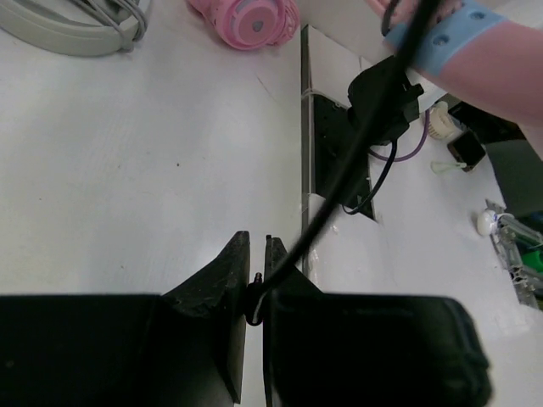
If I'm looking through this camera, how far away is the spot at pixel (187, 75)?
Around 42.6 cm.
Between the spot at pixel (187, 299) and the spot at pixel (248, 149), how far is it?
Around 36.2 cm.
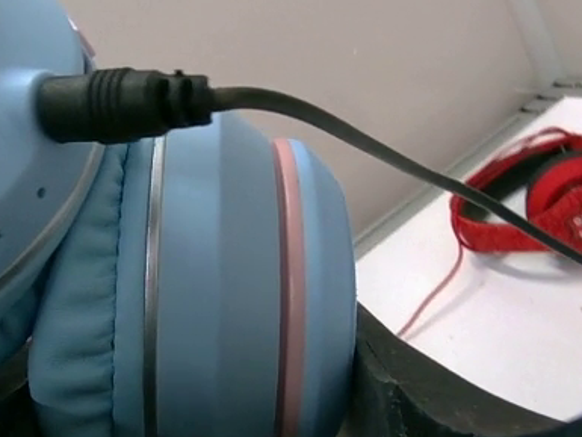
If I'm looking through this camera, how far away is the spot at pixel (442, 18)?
Around 74.7 cm.
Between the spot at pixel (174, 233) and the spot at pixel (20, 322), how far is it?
Around 2.7 cm.
